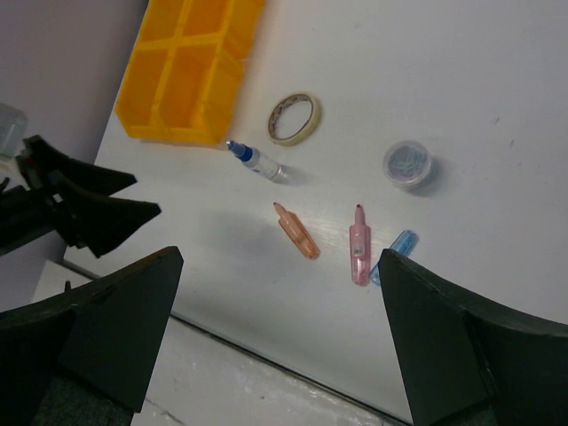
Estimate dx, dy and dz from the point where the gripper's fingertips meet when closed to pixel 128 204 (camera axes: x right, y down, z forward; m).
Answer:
(-0.172, -0.026, 0.229)

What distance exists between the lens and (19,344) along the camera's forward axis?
6.3 cm

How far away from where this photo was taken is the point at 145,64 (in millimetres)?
725

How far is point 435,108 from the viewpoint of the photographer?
489 mm

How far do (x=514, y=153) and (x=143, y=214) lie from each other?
0.456 metres

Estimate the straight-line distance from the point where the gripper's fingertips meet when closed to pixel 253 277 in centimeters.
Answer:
42.7

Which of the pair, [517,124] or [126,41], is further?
[126,41]

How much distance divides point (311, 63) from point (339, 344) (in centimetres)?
45.8

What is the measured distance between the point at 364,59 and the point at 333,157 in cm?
16.9

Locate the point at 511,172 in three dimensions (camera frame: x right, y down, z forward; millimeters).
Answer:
(274, -47, 430)

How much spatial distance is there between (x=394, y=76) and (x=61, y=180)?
459mm

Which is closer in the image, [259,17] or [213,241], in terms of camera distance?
[213,241]

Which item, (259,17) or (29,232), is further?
(259,17)

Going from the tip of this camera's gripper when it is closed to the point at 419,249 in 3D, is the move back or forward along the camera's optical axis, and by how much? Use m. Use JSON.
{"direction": "forward", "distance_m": 0.311}

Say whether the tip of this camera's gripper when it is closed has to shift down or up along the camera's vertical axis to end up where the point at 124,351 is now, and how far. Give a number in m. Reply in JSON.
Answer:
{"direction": "down", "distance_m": 0.022}

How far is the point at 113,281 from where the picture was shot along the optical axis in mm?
101

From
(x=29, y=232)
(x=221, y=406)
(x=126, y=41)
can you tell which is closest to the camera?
(x=29, y=232)

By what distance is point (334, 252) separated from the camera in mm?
511

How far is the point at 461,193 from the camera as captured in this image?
17.77 inches

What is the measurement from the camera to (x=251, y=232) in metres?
0.582

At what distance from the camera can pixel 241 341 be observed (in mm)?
549

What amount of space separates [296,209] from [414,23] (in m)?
0.339

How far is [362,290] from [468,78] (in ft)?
1.076

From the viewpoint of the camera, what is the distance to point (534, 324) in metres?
0.071

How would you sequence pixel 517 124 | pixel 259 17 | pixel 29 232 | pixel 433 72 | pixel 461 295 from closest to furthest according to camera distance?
pixel 461 295 < pixel 29 232 < pixel 517 124 < pixel 433 72 < pixel 259 17

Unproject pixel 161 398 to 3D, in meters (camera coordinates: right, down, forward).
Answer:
(-0.223, 0.323, 0.592)

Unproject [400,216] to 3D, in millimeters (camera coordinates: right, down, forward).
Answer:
(150, 8, 480)
